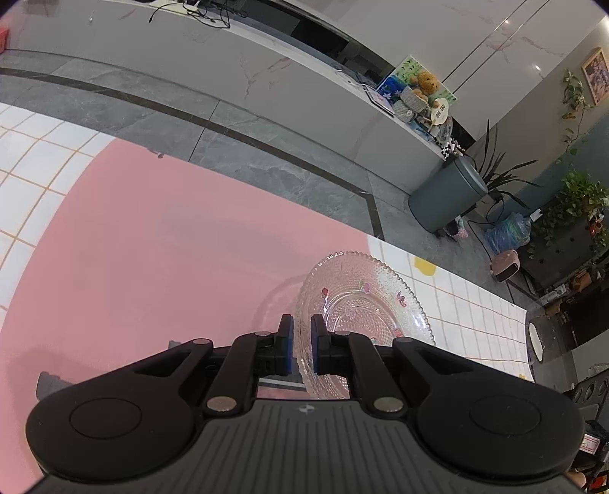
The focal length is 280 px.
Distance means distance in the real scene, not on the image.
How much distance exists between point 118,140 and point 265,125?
3.330ft

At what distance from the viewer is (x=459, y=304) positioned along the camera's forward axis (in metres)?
0.384

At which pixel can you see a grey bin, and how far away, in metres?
[445, 198], 1.280 metres

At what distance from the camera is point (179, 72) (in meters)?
0.917

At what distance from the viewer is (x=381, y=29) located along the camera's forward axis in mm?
991

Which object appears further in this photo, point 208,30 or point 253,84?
point 253,84

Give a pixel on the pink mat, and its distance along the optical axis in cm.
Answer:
(152,266), 17.9 cm

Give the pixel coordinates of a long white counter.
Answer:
[228,68]

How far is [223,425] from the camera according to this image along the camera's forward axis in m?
0.051

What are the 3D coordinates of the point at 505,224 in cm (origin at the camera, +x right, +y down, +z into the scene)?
(163.5, -24.5, 192.4)

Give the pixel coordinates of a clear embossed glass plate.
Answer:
(365, 300)

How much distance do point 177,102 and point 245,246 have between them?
1.008m

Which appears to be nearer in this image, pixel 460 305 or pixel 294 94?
pixel 460 305

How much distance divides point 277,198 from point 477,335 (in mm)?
361

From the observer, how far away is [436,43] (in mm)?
1011

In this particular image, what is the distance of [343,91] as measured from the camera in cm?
105.0

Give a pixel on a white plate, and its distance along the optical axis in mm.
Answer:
[534,342], 1220 mm

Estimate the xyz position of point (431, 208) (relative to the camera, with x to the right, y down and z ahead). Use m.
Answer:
(0.640, -0.232, 1.349)

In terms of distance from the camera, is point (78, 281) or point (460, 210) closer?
point (78, 281)

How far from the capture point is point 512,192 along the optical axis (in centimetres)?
175.7

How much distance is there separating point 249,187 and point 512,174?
1.943 metres

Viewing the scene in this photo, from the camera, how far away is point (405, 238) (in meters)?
1.241
